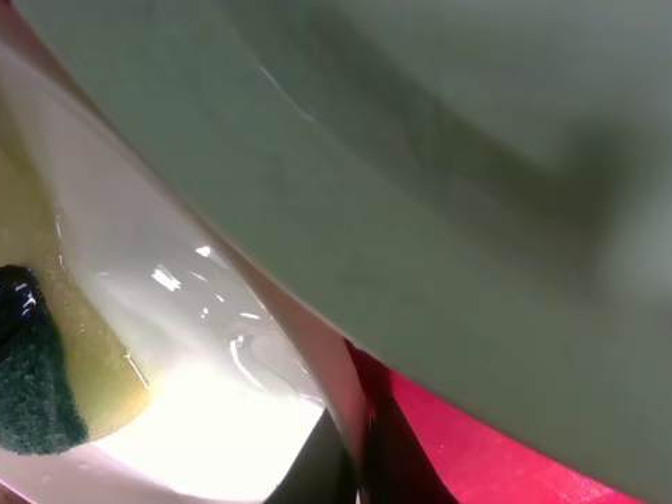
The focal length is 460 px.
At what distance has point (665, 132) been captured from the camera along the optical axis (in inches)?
2.10

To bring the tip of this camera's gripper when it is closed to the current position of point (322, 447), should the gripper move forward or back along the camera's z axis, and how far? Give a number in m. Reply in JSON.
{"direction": "back", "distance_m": 0.025}

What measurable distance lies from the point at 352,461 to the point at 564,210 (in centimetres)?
5.0

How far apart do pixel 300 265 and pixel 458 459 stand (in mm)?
62

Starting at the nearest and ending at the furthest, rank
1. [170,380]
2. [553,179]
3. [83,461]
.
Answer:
[553,179]
[170,380]
[83,461]

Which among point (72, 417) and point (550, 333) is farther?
point (72, 417)

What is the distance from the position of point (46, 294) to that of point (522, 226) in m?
0.112

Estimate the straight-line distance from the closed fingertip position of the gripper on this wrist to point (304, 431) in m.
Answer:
0.030

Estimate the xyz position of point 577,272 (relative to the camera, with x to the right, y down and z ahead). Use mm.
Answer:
(37, 3, 67)

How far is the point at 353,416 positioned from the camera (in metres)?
0.082

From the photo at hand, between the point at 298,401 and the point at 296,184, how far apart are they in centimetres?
6.2

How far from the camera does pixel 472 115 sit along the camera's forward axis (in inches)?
2.48

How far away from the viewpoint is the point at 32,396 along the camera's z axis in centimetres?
12.8

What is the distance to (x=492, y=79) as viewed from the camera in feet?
0.194

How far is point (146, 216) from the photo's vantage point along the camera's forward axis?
4.00 inches

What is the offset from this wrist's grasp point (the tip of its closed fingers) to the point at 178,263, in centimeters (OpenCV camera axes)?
(-4.1, -3.2, 1.0)

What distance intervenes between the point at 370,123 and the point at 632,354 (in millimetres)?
55

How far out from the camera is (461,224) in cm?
7.0

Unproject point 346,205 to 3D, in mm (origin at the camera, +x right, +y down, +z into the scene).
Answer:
(2, -8, 73)

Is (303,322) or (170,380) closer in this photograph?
(303,322)

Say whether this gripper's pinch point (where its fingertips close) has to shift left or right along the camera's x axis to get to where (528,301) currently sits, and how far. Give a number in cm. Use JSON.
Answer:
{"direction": "right", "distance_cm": 2.5}

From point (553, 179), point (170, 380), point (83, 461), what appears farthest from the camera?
point (83, 461)

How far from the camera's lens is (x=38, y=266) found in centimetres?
11.4

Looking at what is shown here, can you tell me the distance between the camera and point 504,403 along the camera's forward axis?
2.94 inches

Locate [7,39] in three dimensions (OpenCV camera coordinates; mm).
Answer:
(-61, -40, 88)

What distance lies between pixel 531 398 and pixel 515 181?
3.7 cm
